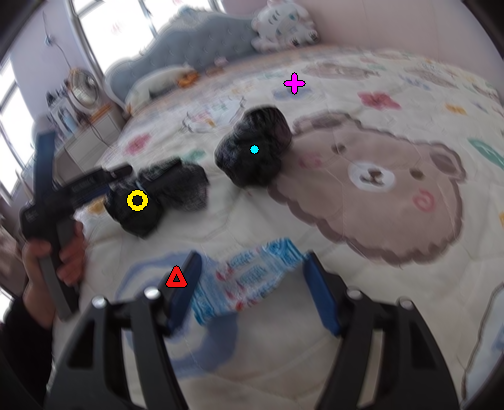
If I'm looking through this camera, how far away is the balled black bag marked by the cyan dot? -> 15.1 centimetres
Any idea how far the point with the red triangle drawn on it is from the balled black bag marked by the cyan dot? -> 11.1 centimetres
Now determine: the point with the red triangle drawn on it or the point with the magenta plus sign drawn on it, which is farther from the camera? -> the point with the magenta plus sign drawn on it
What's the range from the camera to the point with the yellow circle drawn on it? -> 17.9 centimetres
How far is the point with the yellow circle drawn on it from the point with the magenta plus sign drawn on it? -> 42.0 centimetres
